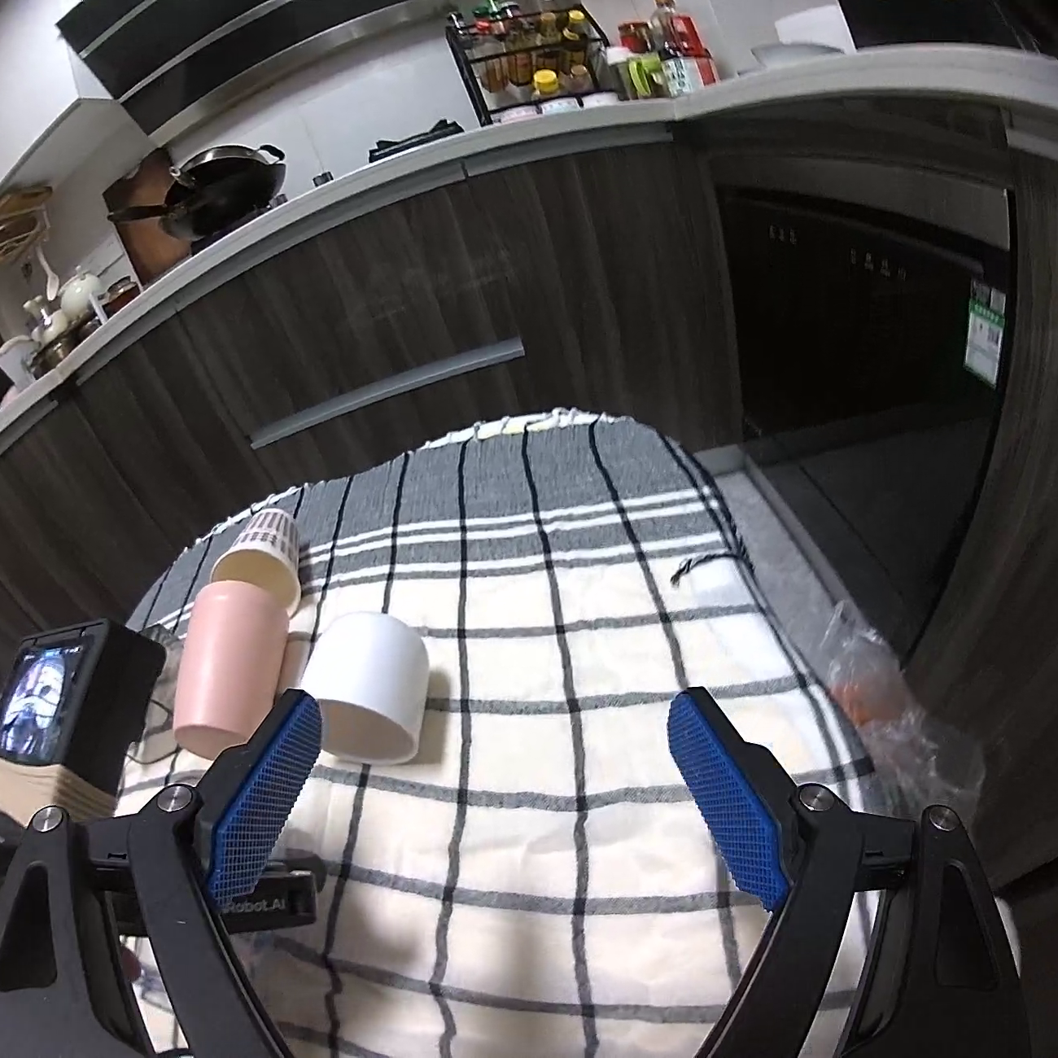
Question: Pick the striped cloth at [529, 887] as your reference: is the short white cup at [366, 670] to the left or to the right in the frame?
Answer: left

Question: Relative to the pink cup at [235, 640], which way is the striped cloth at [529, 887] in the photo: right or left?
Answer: right

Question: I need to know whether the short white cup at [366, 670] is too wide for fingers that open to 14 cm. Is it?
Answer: no

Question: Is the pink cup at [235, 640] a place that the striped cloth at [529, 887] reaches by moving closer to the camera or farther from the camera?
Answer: farther

